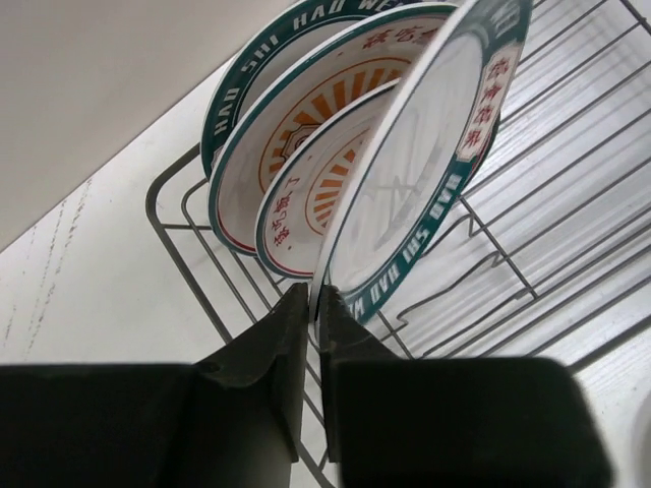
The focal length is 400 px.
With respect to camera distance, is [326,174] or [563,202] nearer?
[326,174]

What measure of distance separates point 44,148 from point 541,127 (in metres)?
0.425

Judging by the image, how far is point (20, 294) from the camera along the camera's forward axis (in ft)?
1.355

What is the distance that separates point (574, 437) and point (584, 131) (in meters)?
0.375

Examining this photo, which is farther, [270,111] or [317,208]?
[317,208]

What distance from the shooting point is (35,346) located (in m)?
0.409

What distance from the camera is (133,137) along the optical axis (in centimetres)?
39.4

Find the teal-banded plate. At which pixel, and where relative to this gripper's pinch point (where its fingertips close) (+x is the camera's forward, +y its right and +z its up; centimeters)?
(427, 173), offset (6.0, 5.8, 5.6)

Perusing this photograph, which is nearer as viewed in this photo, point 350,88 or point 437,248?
point 350,88

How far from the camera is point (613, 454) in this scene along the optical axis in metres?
0.320

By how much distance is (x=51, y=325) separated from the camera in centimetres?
40.7

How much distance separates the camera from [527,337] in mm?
333

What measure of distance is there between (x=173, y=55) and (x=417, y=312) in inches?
12.04

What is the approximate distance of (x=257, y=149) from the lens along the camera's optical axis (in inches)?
8.21

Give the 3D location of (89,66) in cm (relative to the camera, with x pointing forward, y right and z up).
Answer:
(29.6, -18.0, 13.8)

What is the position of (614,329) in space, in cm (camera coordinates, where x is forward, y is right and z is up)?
(32.2, 23.5, -6.6)

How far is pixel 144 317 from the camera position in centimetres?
39.0

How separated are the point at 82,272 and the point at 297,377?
38.7 cm
